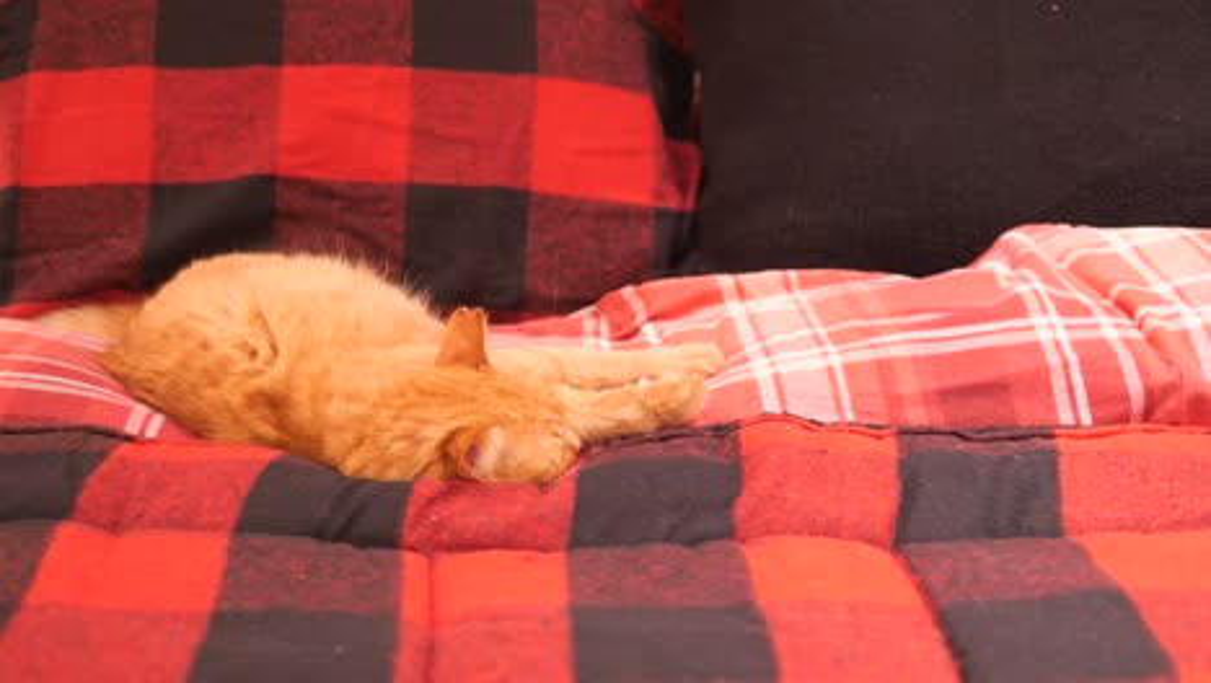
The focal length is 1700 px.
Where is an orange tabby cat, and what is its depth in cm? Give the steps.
Location: (373, 373)
Edge pixels: (47, 322), (689, 420)
Span in the image = √((689 − 47)² + (420 − 322)²) = 649 px
True span ≈ 42.0 cm
Distance = focal length × true span ÷ span in the image = 1700 × 42.0 ÷ 649 = 110.0 cm
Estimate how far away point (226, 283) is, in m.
1.155
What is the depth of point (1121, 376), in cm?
106.5
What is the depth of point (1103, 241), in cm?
114.8
